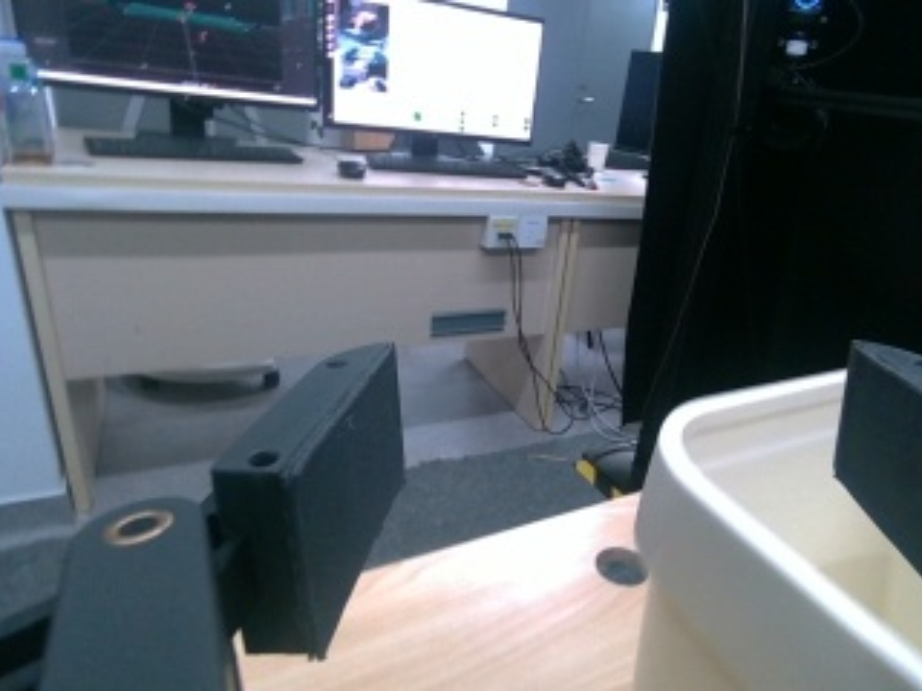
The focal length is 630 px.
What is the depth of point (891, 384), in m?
0.09
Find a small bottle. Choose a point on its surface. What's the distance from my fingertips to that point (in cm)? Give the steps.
Where the fingertips would meet: pixel (610, 386), depth ~ 11.4 cm
Small bottle: pixel (24, 110), depth ~ 110.6 cm
Forward = object depth - fingertip depth = 110.6 - 11.4 = 99.2 cm
Right of the fingertips ~ -96.0 cm
Down from the fingertips ~ -42.6 cm
Total distance = sqrt(forward**2 + right**2 + down**2) = sqrt(99.2**2 + (-96.0)**2 + (-42.6)**2) = 144.5 cm
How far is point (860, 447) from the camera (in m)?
0.10
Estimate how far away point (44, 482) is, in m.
1.29
